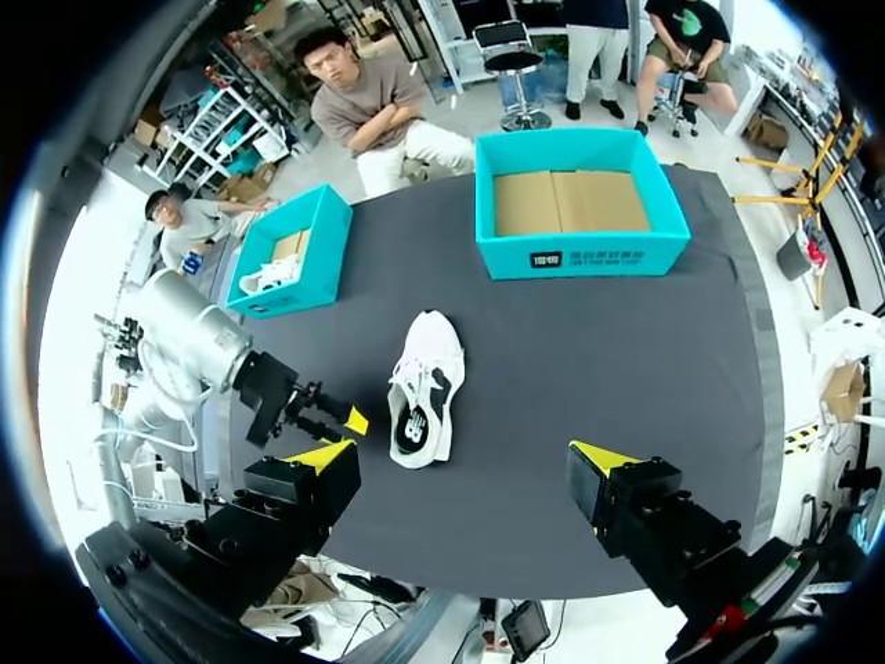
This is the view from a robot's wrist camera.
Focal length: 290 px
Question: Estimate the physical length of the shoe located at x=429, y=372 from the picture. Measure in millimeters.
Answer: 281

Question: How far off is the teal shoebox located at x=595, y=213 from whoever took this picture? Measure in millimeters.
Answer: 548

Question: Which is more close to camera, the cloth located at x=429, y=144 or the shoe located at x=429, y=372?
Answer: shoe

